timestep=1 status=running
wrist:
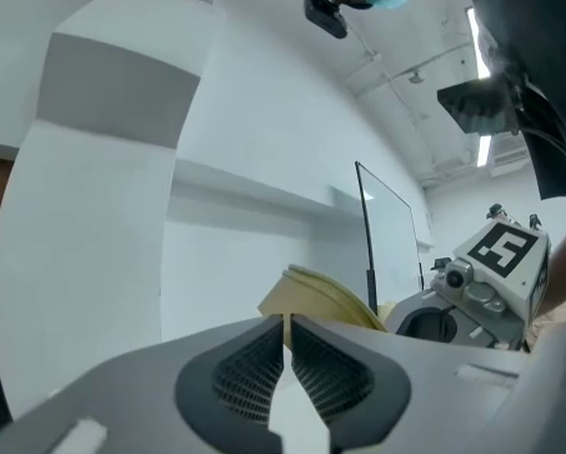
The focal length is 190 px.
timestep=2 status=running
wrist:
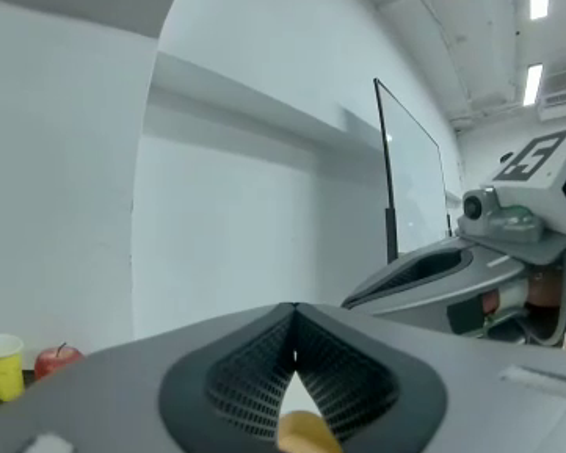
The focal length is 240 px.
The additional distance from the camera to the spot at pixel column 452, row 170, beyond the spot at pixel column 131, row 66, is 278.7 cm.
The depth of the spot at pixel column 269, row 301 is 84.1 cm.
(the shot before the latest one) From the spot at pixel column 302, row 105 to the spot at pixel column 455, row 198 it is 496.2 cm.
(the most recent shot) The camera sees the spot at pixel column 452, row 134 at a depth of 364.2 cm.
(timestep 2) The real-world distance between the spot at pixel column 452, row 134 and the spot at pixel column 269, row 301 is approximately 470.5 cm.
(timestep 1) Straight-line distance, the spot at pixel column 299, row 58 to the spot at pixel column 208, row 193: 138.2 cm.
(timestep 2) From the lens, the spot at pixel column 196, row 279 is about 67.2 cm away.
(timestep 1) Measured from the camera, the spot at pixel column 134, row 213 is 38.4 cm away.
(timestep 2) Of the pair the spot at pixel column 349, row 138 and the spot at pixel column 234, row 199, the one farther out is the spot at pixel column 349, row 138.
